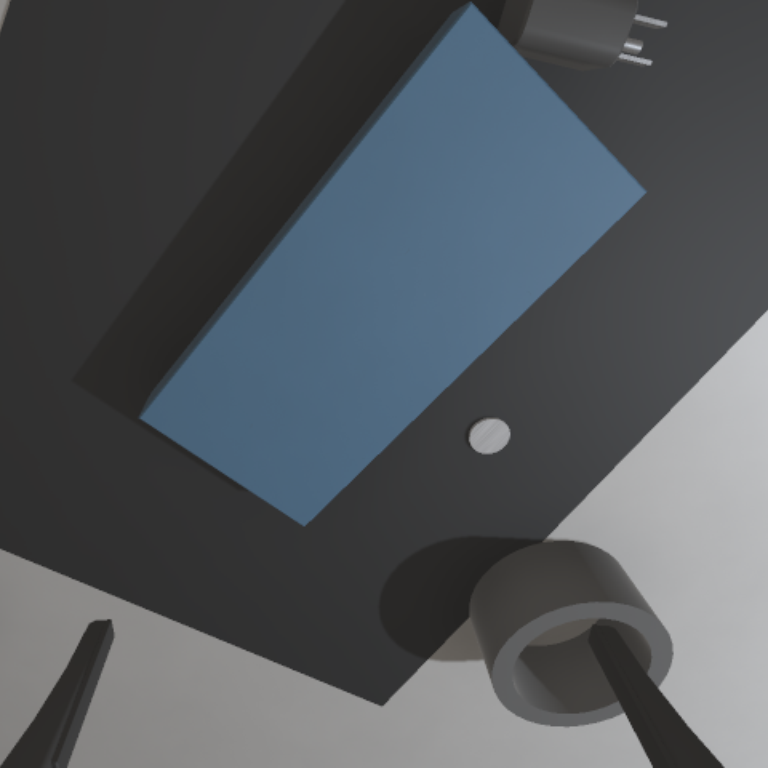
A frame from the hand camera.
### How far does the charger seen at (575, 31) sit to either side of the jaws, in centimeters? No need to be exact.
Right by 8 cm

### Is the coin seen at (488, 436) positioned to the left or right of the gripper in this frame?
Right

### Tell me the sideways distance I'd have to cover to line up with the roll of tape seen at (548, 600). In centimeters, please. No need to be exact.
Right by 12 cm

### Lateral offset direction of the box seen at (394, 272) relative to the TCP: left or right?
Right

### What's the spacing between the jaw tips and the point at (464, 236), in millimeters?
Approx. 171 mm

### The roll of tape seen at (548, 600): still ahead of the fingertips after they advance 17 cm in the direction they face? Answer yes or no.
No

